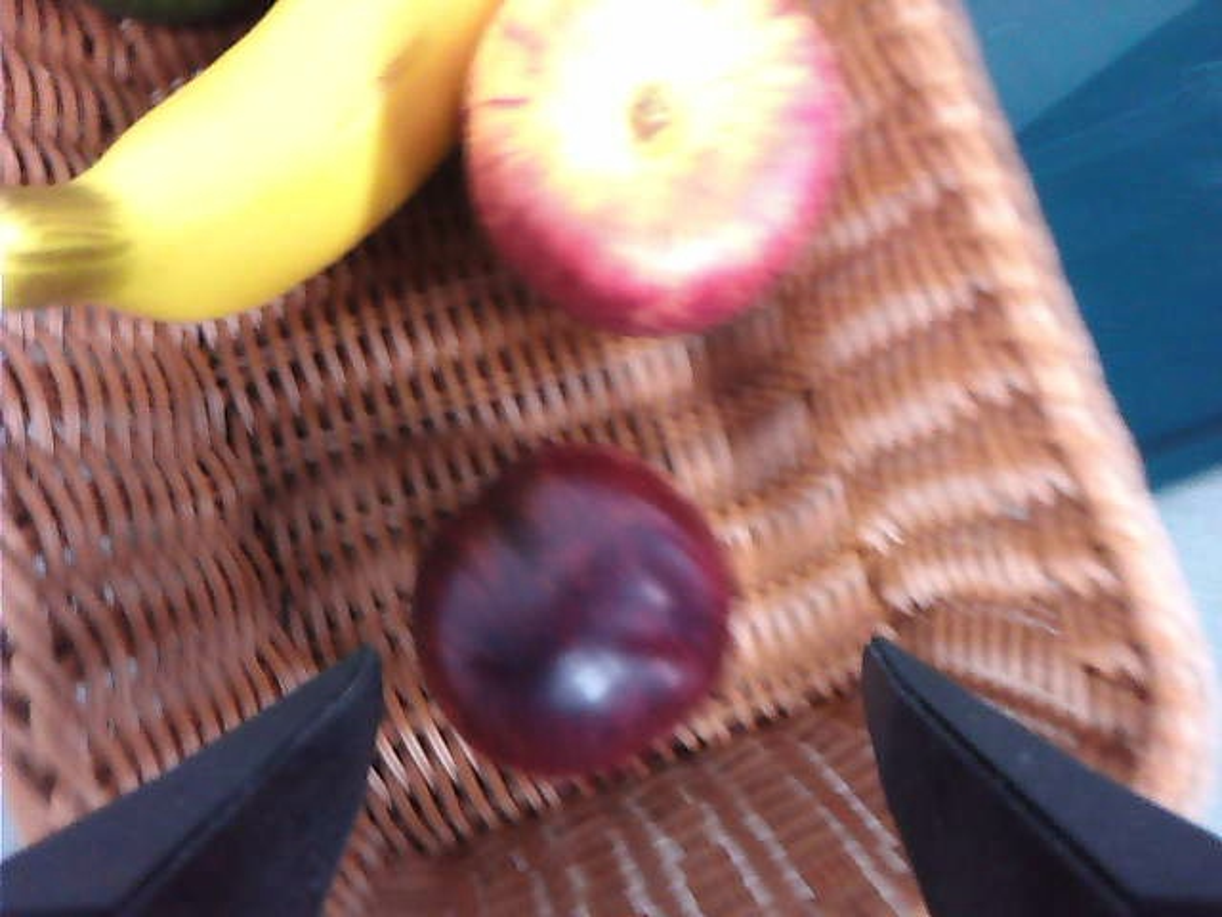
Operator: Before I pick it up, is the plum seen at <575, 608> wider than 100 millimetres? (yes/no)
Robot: no
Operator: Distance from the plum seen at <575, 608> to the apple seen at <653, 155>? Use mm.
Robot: 75 millimetres
